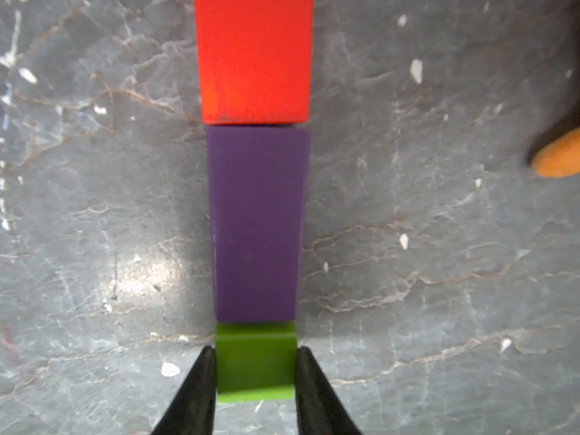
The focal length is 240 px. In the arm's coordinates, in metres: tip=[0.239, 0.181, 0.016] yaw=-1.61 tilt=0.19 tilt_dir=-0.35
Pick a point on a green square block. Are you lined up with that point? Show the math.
Green square block: pixel (255, 372)
Spot straight below the gripper: (263, 357)
Gap right in the picture ≈ -0.004 m
Gap up in the picture ≈ 0.003 m
Picture right, in the arm's axes = (cos(yaw), sin(yaw)) = (cos(-1.61), sin(-1.61)) = (-0.039, -0.999)
Picture up, in the arm's axes = (-sin(yaw), cos(yaw)) = (0.999, -0.039)
Move = gap right · picture right + gap up · picture up = -0.004 · (-0.039, -0.999) + 0.003 · (0.999, -0.039) = (0.003, 0.004) m
New position = tip + move = (0.239, 0.181) + (0.003, 0.004) = (0.242, 0.185) m
Length of the move = √(0.003² + 0.004²) = 0.005 m
Lined up (within 0.02 m)? 0.005 < 0.02, so yes
